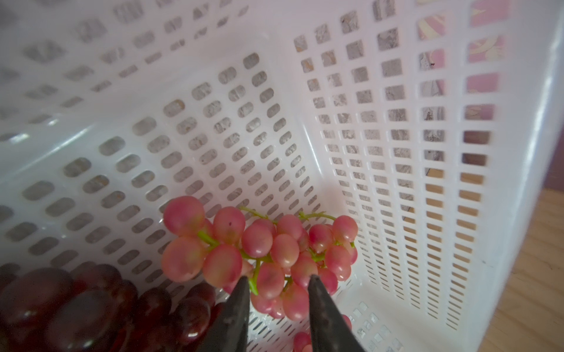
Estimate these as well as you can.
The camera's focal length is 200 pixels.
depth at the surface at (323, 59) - 10.1cm
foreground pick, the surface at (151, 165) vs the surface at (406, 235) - The surface at (151, 165)
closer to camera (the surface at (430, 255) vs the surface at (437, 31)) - The surface at (437, 31)
